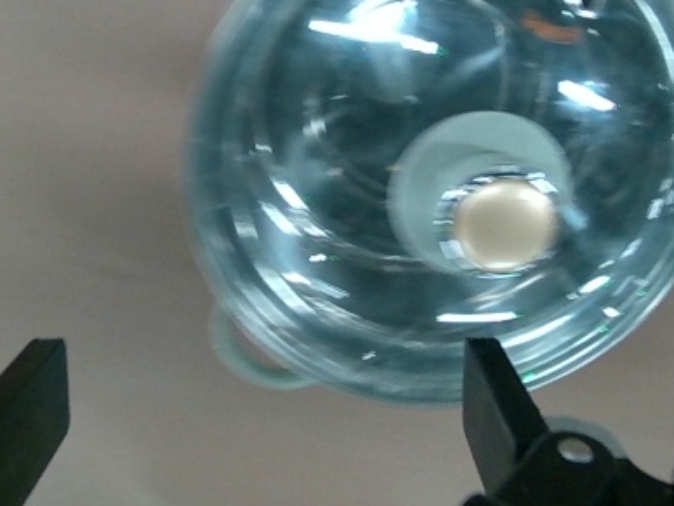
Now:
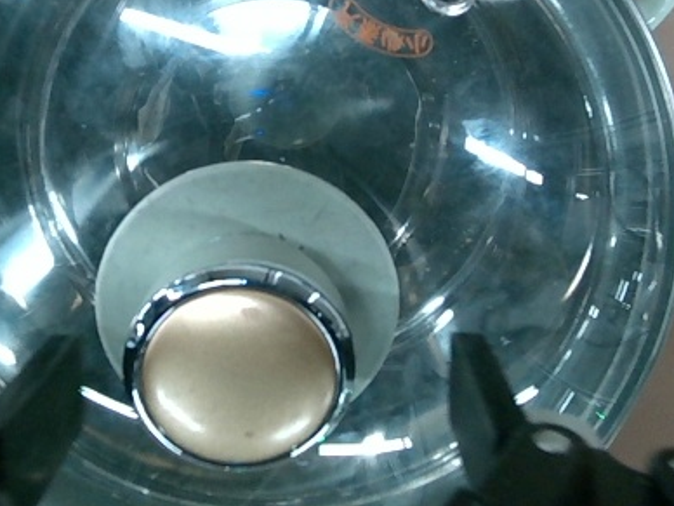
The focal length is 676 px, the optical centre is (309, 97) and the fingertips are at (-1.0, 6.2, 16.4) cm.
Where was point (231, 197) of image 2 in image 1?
[474, 133]
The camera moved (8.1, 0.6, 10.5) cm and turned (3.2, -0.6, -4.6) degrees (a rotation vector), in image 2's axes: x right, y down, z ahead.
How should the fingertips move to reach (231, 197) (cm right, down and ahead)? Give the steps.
Match in image 1: (474, 133)
Lens distortion: small
Without the rotation = (474, 133) rotated by (-3.2, 0.6, 4.6) degrees = (477, 185)
Parallax in x = 477 - 231 = 246 px
Pixels from centre = 477 - 309 = 168 px
Depth = (focal length * move right - pixels from centre * move ahead) / parallax = (676 * 8.1 - 168 * 10.5) / 246 = (5475.6 - 1764) / 246 = 3711.6 / 246 = 15.1 cm
Right of the camera = (x - centre x) * depth / focal length = (231 - 309) * 15.1 / 676 = -1.7 cm
Down from the camera = (y - centre y) * depth / focal length = (197 - 97) * 15.1 / 676 = 2.2 cm
Offset = (right, down, depth) - fingertips = (-1.7, 2.2, 15.1) - (-1.0, 6.2, 16.4) = (-0.7, -4.0, -1.3) cm
Between the fingers? no
